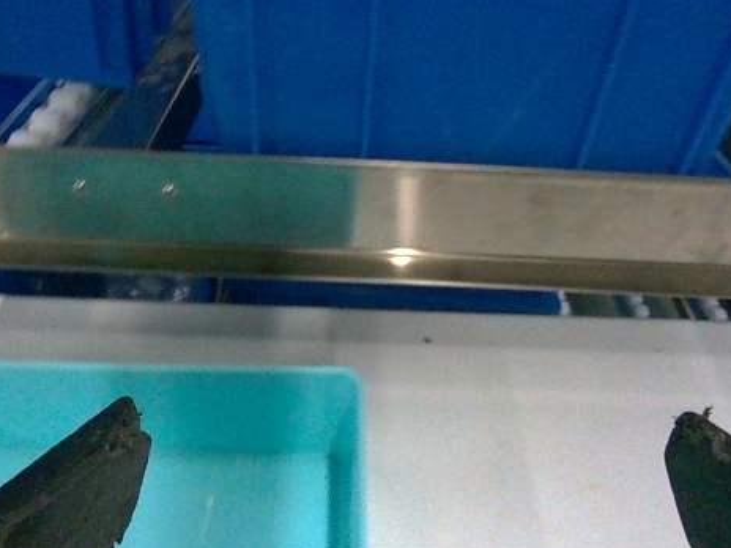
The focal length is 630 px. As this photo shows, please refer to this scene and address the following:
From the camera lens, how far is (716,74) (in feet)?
1.194

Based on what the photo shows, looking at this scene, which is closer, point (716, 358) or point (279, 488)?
point (279, 488)

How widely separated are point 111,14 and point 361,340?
1.056 feet

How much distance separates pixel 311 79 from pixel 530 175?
0.145 metres

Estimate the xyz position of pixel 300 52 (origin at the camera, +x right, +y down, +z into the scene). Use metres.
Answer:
(-0.036, -0.124, 0.353)

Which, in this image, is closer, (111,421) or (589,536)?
(111,421)

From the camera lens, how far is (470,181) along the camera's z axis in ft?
1.293

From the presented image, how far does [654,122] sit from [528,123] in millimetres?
75

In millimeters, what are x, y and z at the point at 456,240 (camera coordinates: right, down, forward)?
(61, -23, 426)

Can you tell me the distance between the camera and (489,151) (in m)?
0.396

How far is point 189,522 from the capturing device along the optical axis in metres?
0.407

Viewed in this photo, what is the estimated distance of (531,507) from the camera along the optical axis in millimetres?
428

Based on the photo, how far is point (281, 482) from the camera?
1.407 ft

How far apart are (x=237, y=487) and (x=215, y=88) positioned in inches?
10.22

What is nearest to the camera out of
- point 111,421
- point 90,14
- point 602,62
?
point 111,421

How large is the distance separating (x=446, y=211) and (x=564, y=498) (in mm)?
213

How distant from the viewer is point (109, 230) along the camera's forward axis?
0.421 m

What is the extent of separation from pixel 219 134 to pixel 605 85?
23.0cm

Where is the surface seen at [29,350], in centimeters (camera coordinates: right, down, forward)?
(-26.6, 6.1, 49.1)

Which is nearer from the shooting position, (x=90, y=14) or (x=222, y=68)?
(x=222, y=68)

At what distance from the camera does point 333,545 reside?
1.323 feet

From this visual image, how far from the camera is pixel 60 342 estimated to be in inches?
19.67

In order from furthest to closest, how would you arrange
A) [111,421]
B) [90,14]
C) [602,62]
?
[90,14] → [602,62] → [111,421]
